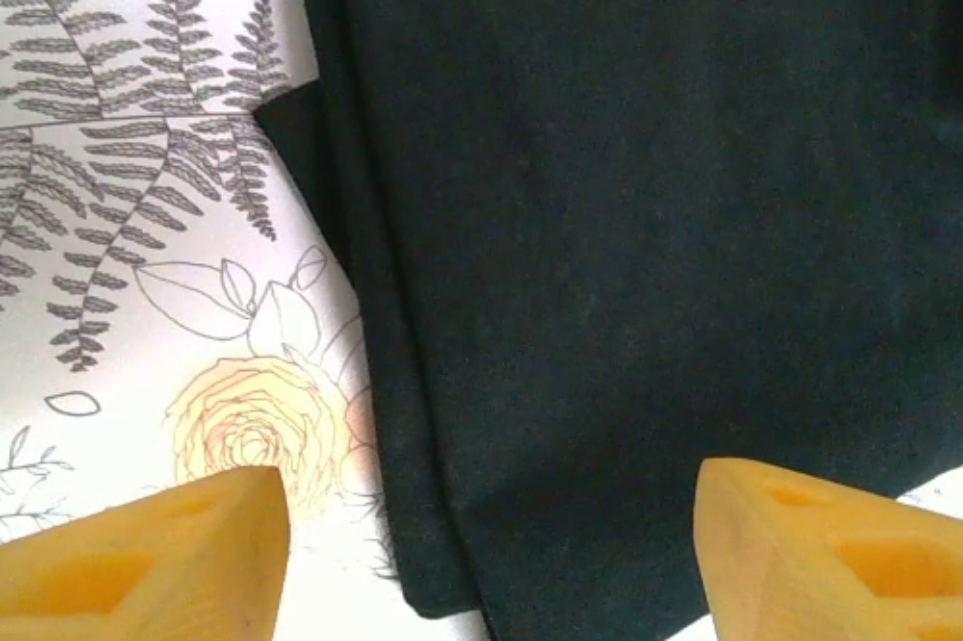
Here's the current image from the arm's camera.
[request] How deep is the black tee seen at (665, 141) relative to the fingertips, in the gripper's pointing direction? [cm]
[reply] 12.6 cm.
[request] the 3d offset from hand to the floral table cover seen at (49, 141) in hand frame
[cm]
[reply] Left 8.8 cm, up 2.1 cm and forward 7.1 cm.
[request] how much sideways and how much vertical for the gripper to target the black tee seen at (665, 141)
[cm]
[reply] Right 4.9 cm and up 0.1 cm.
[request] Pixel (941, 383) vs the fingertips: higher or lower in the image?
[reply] Higher.
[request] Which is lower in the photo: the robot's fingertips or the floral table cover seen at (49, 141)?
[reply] The robot's fingertips.
